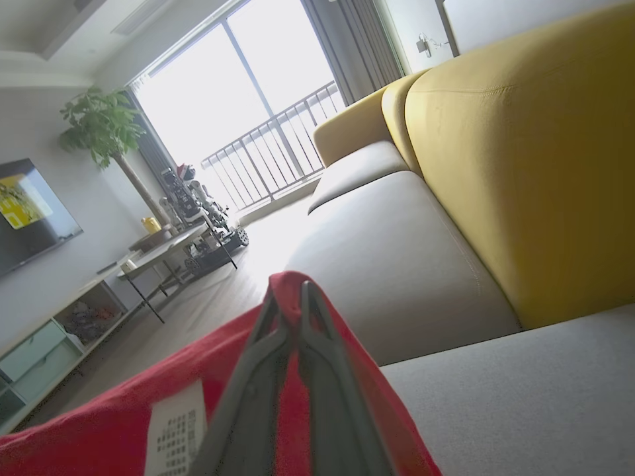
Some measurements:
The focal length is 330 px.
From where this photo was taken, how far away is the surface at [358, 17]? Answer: 127.0 in
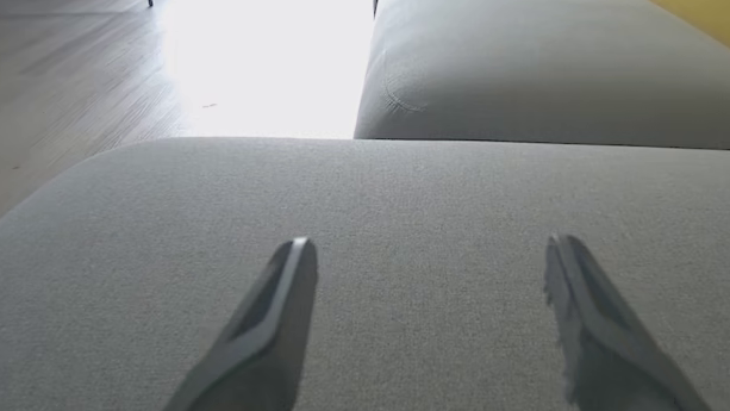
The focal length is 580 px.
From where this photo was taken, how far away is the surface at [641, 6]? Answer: 39.1 in
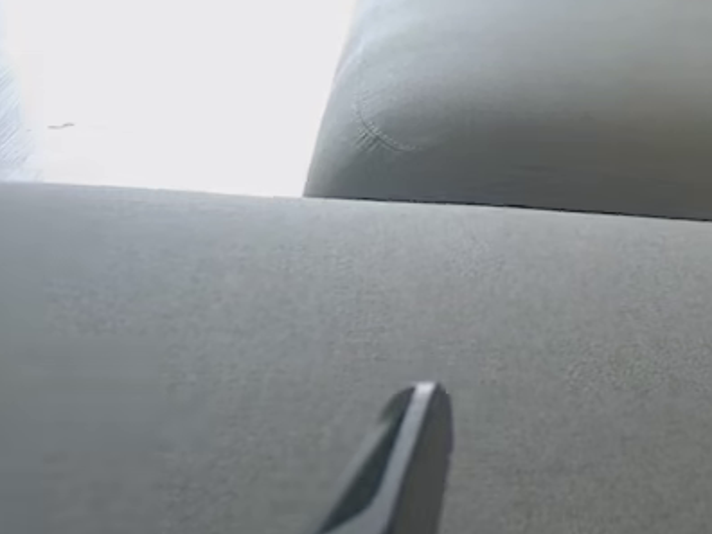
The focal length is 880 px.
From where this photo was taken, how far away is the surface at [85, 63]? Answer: 66.8 in
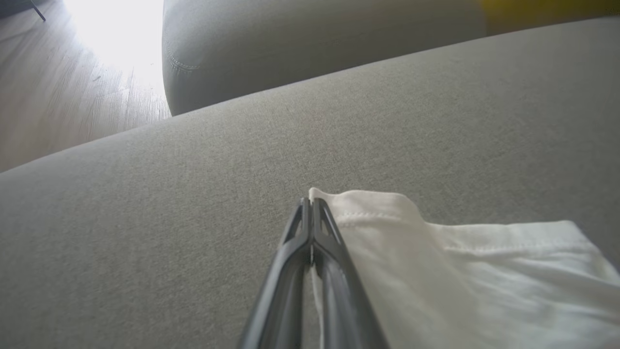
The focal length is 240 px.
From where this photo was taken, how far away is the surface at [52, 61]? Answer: 40.8 in
